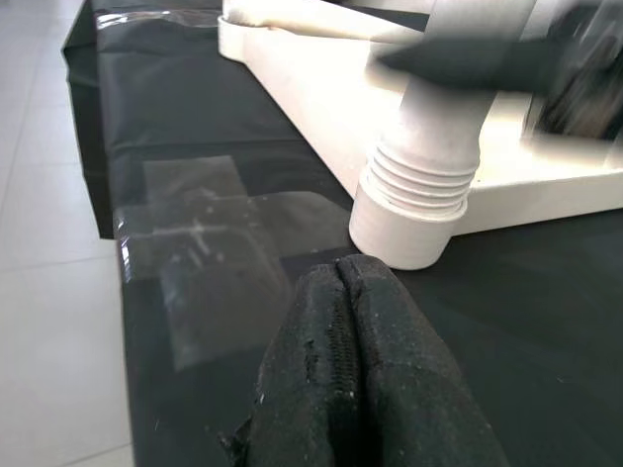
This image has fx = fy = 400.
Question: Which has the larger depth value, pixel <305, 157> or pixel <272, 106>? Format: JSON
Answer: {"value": "pixel <272, 106>"}

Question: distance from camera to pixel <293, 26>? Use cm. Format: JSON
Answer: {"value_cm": 44.7}

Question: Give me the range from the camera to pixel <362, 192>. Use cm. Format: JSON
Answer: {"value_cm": 20.8}

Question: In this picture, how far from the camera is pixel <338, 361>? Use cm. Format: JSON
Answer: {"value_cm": 6.3}

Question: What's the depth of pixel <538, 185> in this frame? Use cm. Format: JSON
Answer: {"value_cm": 24.5}

